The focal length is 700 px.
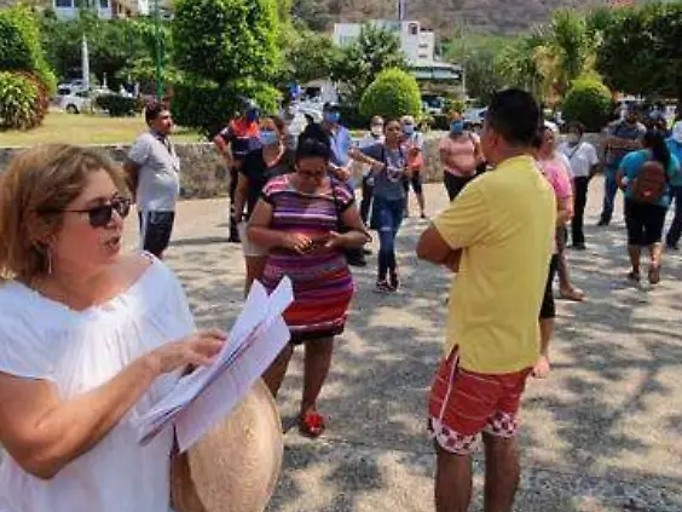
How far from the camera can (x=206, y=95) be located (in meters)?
16.0

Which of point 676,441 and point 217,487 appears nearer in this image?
point 217,487

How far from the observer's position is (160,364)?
1.43m

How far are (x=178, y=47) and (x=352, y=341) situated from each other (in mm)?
12305

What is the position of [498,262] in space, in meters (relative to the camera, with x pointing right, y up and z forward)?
(0.56, -0.02, 2.47)

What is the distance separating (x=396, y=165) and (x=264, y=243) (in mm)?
3851

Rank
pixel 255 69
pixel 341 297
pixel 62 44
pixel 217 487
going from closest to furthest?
pixel 217 487 < pixel 341 297 < pixel 255 69 < pixel 62 44

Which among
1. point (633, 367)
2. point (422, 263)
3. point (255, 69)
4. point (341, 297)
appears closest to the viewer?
point (341, 297)

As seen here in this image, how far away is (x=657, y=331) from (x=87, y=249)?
5.25m

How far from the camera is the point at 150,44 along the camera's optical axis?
43.0 m

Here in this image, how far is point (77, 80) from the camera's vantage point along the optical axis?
54.7 meters

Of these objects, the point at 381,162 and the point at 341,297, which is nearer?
the point at 341,297

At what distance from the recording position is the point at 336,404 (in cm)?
433

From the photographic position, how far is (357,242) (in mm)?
3547

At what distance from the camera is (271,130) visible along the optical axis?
6952mm

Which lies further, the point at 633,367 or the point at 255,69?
the point at 255,69

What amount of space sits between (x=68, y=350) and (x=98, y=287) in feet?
0.56

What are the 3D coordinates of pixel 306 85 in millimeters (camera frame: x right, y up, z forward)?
(-2359, 11928, 48164)

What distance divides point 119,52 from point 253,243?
5354 cm

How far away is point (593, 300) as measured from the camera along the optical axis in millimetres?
6452

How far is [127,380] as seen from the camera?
1409 mm

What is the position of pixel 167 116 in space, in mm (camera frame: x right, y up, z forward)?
(-1537, 1247, 6217)

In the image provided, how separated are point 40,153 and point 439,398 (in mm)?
1688
